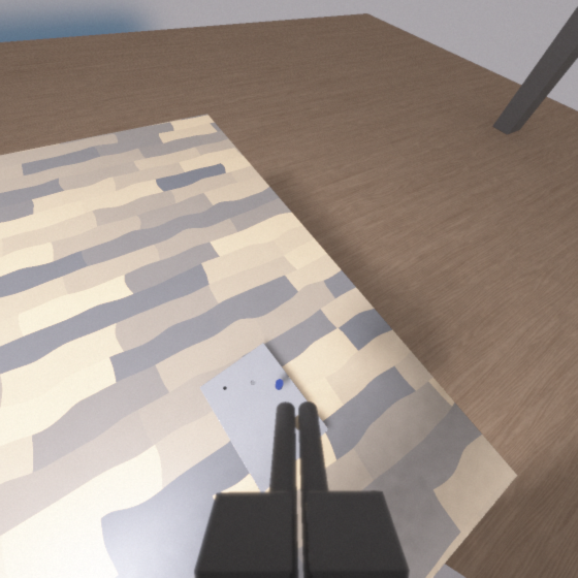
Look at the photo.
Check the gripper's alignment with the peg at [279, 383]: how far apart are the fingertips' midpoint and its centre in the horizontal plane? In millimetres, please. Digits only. 61
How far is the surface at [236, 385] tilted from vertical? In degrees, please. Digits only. 90
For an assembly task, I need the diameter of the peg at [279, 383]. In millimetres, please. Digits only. 10
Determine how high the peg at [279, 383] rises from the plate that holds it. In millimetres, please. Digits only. 19
